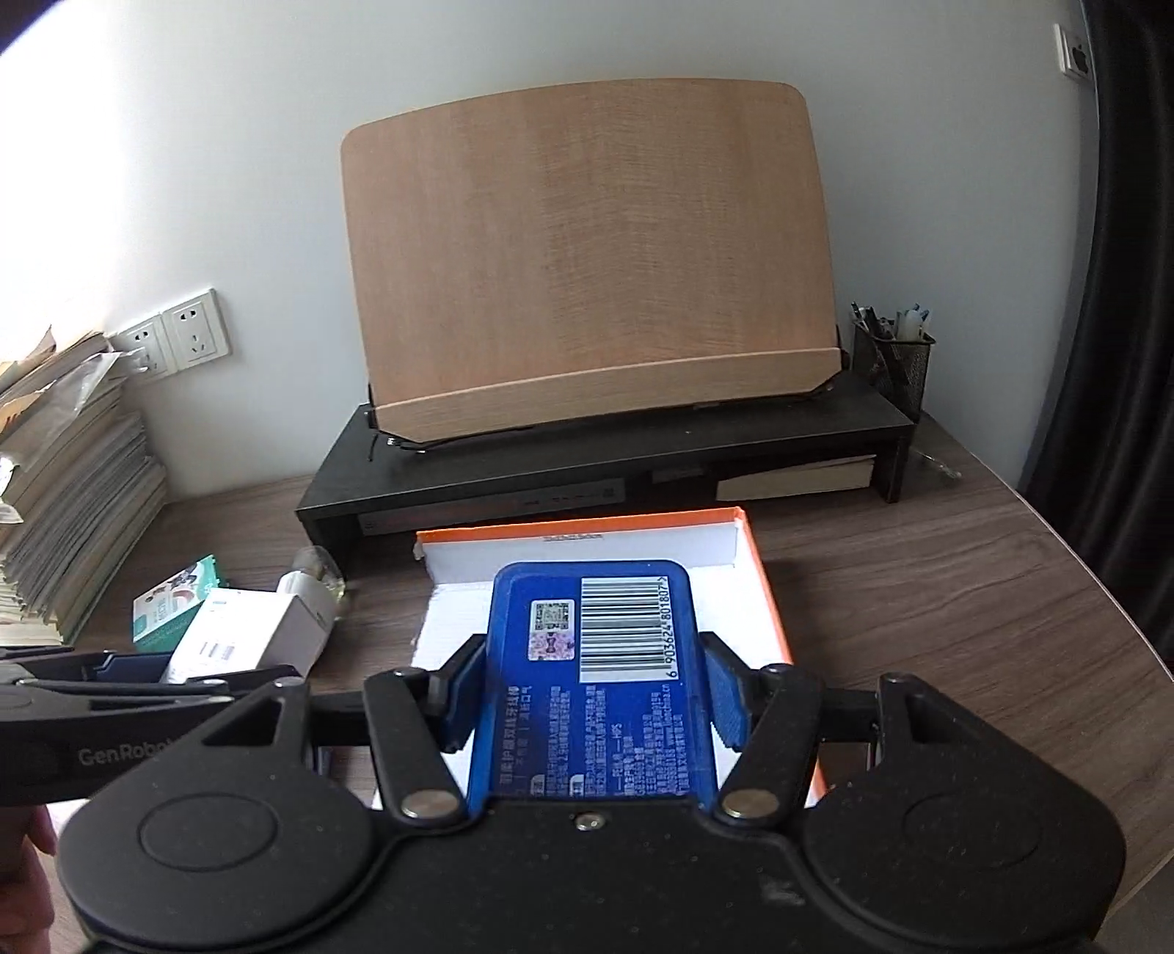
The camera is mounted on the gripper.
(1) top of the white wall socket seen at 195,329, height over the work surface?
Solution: Roughly 237 millimetres.
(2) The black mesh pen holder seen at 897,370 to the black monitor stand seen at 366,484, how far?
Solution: Roughly 523 millimetres.
